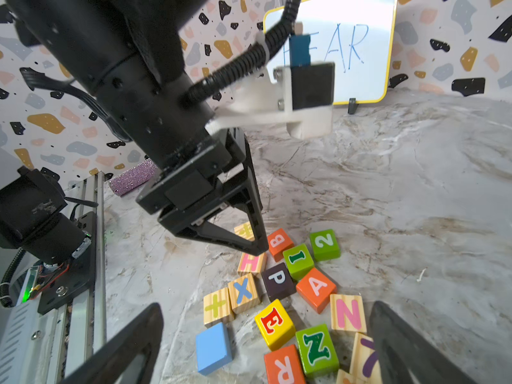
the blue block at (212, 346) left-right relation to gripper	Left
fingers-to-blue block at (212, 346) vertical offset, tool frame	0.13 meters down
the blue block at (212, 346) depth value	0.20 meters
